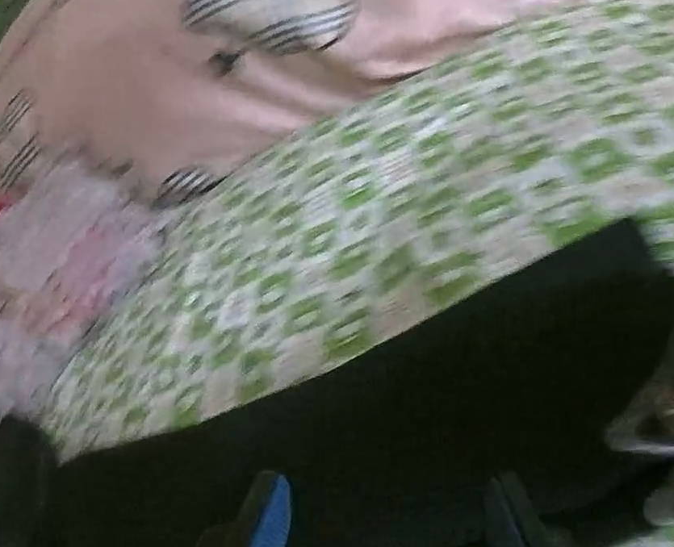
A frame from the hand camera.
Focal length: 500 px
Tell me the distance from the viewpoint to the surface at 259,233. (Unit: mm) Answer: 526 mm
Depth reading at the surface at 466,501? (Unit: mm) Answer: 175 mm
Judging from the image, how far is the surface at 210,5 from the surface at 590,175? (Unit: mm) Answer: 472 mm
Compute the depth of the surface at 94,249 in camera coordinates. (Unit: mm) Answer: 648 mm
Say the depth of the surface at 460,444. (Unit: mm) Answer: 193 mm
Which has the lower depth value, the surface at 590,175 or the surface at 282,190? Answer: the surface at 590,175
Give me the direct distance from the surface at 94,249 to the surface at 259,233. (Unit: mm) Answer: 289 mm
